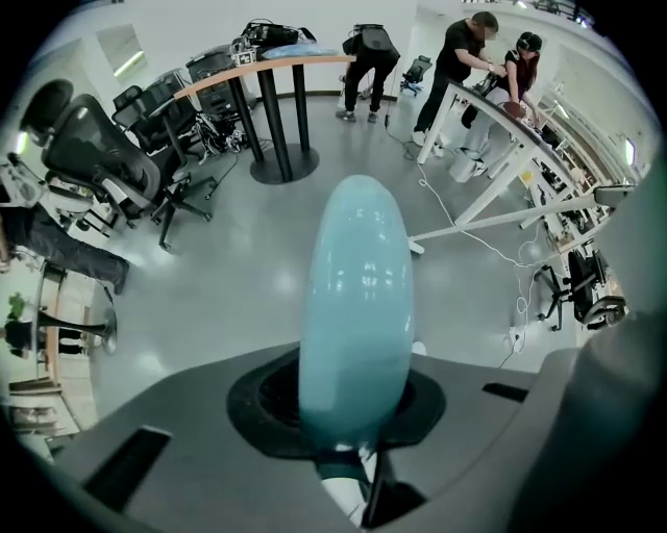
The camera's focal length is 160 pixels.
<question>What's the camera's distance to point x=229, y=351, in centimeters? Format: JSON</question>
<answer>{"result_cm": 67.9}</answer>
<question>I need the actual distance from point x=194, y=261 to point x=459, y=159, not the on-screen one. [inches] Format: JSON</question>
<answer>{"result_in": 90.6}</answer>
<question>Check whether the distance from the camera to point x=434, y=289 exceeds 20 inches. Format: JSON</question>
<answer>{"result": true}</answer>
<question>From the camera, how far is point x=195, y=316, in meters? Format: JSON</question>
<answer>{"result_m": 0.725}</answer>
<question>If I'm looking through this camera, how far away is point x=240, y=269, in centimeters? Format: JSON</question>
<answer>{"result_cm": 83.7}</answer>
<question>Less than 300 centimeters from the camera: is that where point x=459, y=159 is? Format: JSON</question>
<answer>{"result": true}</answer>
